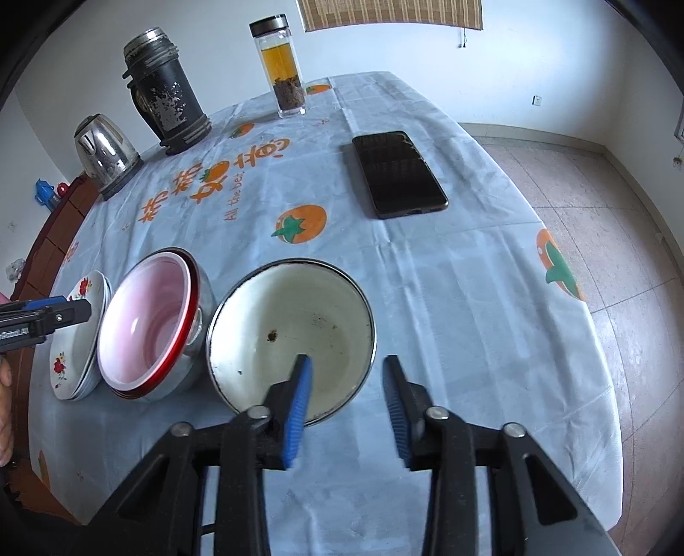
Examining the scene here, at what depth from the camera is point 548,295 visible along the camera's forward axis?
0.577 ft

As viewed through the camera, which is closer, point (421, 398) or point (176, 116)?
point (421, 398)

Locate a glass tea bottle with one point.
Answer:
(287, 73)

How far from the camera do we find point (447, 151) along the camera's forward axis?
28.3 cm

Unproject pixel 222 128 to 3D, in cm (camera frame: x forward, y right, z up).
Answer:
(45.7, -27.5, 37.1)

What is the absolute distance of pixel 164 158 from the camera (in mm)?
461

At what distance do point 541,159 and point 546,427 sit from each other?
7.647 ft

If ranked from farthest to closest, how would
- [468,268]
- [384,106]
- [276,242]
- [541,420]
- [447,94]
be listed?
[447,94] > [384,106] > [276,242] > [468,268] > [541,420]

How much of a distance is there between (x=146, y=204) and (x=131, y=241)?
0.319 feet

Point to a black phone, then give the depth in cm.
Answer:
[399,173], 26.1 cm

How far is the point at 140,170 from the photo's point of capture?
0.478 metres

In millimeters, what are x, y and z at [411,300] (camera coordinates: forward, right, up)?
(196, 51, -5)

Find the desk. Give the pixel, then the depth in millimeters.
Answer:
[428, 300], 194 millimeters

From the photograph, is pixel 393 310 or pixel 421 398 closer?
pixel 421 398

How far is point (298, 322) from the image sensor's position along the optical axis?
0.514 ft

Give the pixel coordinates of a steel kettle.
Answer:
[107, 152]

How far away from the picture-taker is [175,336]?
135 millimetres

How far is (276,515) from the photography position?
13.1cm

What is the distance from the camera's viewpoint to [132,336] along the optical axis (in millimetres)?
180

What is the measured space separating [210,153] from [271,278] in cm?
40.4

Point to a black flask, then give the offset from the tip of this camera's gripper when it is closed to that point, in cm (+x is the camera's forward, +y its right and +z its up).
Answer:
(164, 103), offset (20.7, -37.5, 43.3)

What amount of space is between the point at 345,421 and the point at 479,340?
11.1 centimetres
